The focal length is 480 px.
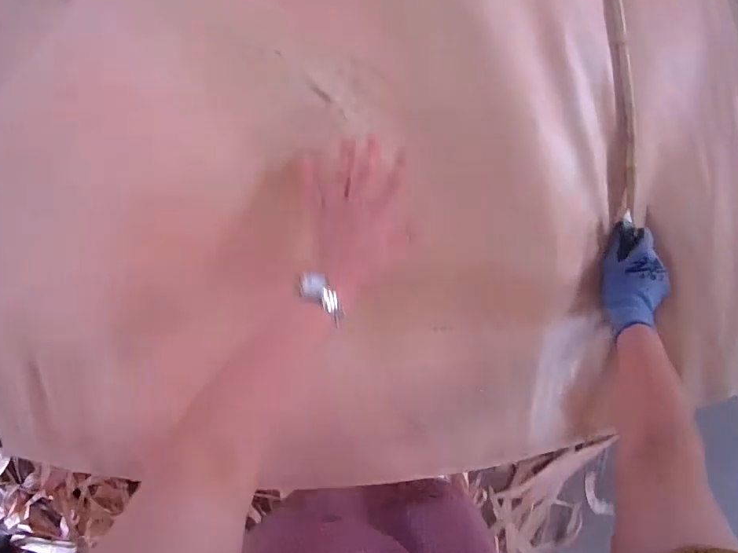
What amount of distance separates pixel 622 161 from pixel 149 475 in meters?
0.755

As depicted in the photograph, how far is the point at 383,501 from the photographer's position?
676mm

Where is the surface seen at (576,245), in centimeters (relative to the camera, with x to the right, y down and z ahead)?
(26.5, -3.1, 57.8)

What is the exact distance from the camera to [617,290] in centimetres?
56.4

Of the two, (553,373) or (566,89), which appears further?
(553,373)

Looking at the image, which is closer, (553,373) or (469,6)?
(469,6)

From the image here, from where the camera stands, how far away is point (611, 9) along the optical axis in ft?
1.707

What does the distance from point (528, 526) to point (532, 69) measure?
1.246 m

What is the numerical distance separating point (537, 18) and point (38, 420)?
926 millimetres

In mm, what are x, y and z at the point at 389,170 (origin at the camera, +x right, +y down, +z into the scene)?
(22, -114, 514)

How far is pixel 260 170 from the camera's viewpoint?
53.2 cm

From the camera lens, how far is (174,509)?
563 mm

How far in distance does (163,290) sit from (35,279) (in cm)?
22.8

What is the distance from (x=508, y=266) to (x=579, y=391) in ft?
0.749

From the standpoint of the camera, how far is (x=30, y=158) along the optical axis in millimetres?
564

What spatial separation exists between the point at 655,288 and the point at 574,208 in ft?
0.523

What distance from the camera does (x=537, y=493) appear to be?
1.208 m

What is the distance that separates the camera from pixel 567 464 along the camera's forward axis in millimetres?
1183

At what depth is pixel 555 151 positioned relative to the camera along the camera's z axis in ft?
1.795

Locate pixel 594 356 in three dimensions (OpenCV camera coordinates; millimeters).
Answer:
(315, 123, 624)
